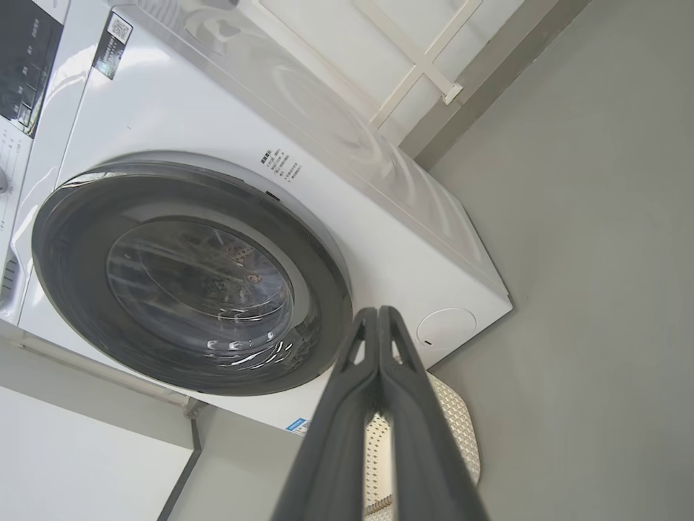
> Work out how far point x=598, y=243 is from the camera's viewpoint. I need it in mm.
511 mm.
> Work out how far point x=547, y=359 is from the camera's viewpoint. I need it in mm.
491 mm.
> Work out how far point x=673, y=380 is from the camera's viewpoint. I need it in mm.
354 mm.
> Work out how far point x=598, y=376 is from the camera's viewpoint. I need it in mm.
421 mm.
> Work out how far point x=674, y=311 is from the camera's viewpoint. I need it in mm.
384 mm.
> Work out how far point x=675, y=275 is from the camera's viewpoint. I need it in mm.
402 mm.
